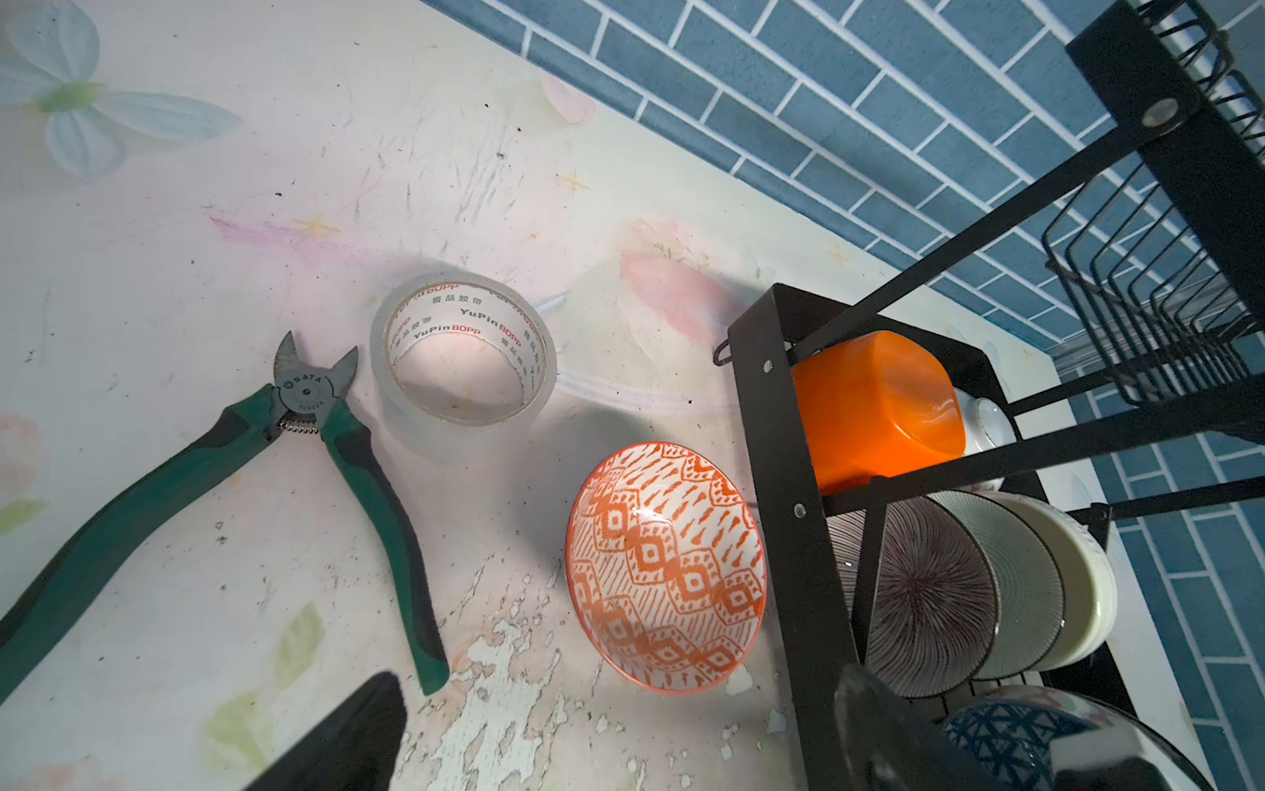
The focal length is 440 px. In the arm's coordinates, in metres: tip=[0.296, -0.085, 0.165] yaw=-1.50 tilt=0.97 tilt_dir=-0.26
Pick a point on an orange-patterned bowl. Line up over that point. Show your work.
Orange-patterned bowl: at (665, 548)
Going straight down, the gripper lands at: (474, 669)
Error right in the picture ≈ 0.106 m
Error up in the picture ≈ 0.062 m
Picture right, in the arm's axes = (cos(yaw), sin(yaw)) = (cos(-1.50), sin(-1.50)) = (0.071, -0.997)
Picture up, in the arm's axes = (-sin(yaw), cos(yaw)) = (0.997, 0.071)
Move = error right × picture right + error up × picture up = 0.106 × (0.071, -0.997) + 0.062 × (0.997, 0.071) = (0.069, -0.101) m
New position = tip + move = (0.296, -0.085) + (0.069, -0.101) = (0.365, -0.186) m
Distance to move = √(0.069² + (-0.101)²) = 0.122 m
Lined up before the move (within 0.02 m)? 0.122 ≥ 0.02, so no
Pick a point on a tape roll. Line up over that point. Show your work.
Tape roll: at (450, 300)
Going straight down, the gripper lands at: (474, 669)
Error right in the picture ≈ -0.042 m
Error up in the picture ≈ 0.178 m
Picture right, in the arm's axes = (cos(yaw), sin(yaw)) = (cos(-1.50), sin(-1.50)) = (0.071, -0.997)
Picture up, in the arm's axes = (-sin(yaw), cos(yaw)) = (0.997, 0.071)
Move = error right × picture right + error up × picture up = -0.042 × (0.071, -0.997) + 0.178 × (0.997, 0.071) = (0.174, 0.055) m
New position = tip + move = (0.296, -0.085) + (0.174, 0.055) = (0.470, -0.030) m
Distance to move = √(0.174² + 0.055²) = 0.182 m
Lined up before the move (within 0.02 m)? 0.182 ≥ 0.02, so no
